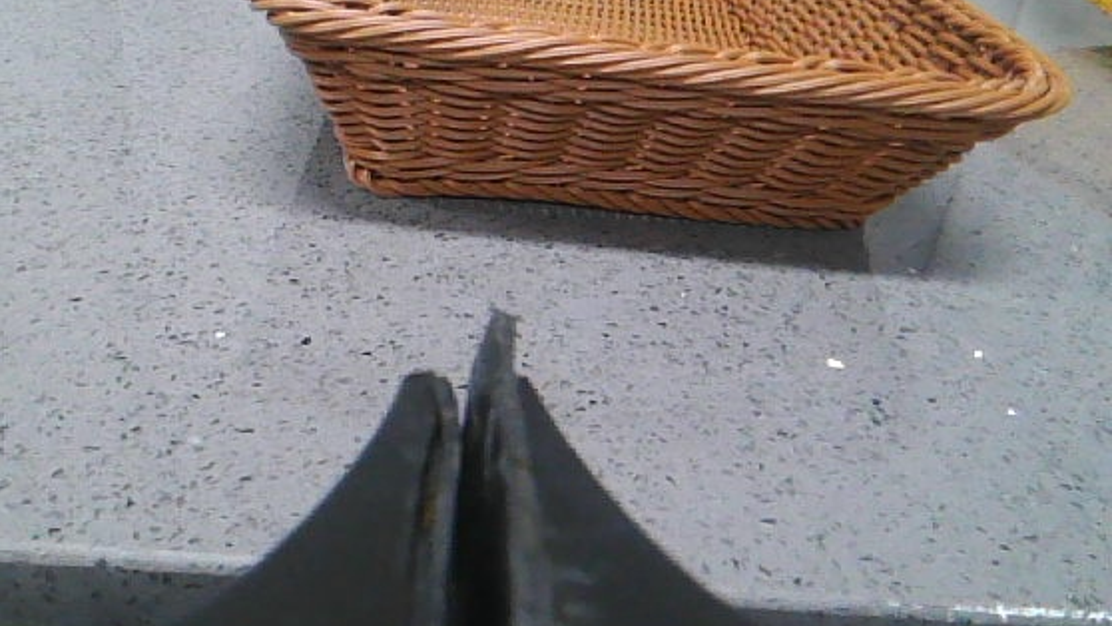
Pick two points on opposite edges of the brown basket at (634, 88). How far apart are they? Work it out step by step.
True size ~ 23.3 cm
Edges: (252, 5), (1057, 66)
Apparent size = sqrt((1057 - 252)**2 + (66 - 5)**2) = 807 px
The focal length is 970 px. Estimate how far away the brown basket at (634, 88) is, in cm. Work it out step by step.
Depth = focal length * true size / apparent size = 970 * 23.3 / 807 = 28.0 cm
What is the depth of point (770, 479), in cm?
21.6
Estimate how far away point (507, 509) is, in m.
0.079
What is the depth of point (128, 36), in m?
0.415
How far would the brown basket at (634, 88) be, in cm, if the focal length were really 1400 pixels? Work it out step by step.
Depth = focal length * true size / apparent size = 1400 * 23.3 / 807 = 40.4 cm
